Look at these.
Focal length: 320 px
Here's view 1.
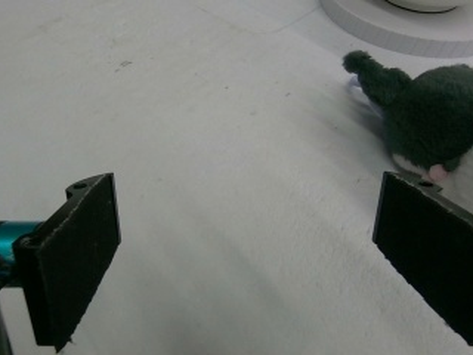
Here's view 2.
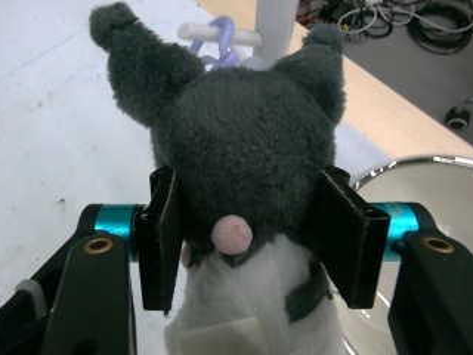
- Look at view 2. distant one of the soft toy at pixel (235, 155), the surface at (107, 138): The surface at (107, 138).
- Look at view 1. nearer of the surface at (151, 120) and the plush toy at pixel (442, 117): The plush toy at pixel (442, 117).
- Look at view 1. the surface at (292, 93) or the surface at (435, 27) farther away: The surface at (435, 27).
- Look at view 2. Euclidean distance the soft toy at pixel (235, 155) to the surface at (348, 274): 4 cm.
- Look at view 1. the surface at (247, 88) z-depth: 24 cm.
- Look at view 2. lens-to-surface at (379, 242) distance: 7 cm.
